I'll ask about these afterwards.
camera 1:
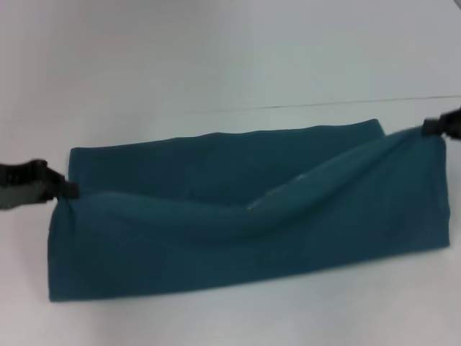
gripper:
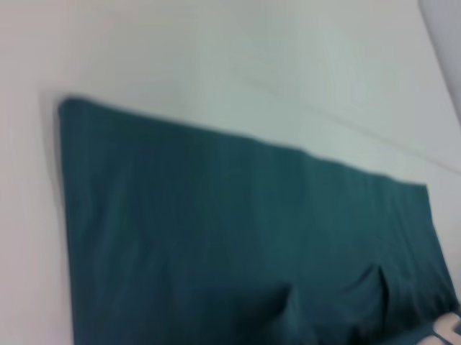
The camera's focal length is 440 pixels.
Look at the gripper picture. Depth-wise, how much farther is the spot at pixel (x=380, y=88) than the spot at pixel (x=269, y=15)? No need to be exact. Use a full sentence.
Taking the spot at pixel (x=269, y=15) as the reference, the spot at pixel (x=380, y=88) is farther away by 15 cm.
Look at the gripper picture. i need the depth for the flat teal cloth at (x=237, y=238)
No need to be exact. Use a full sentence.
The flat teal cloth at (x=237, y=238) is at a depth of 35 cm.
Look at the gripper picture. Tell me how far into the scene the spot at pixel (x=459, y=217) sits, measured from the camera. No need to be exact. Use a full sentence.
The spot at pixel (x=459, y=217) appears at a camera distance of 70 cm.
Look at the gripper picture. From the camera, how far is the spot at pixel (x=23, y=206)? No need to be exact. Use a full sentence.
Along the camera's viewing axis, the spot at pixel (x=23, y=206) is 25 cm out.
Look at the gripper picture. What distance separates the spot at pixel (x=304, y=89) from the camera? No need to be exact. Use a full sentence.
In camera coordinates, the spot at pixel (x=304, y=89) has a depth of 52 cm.
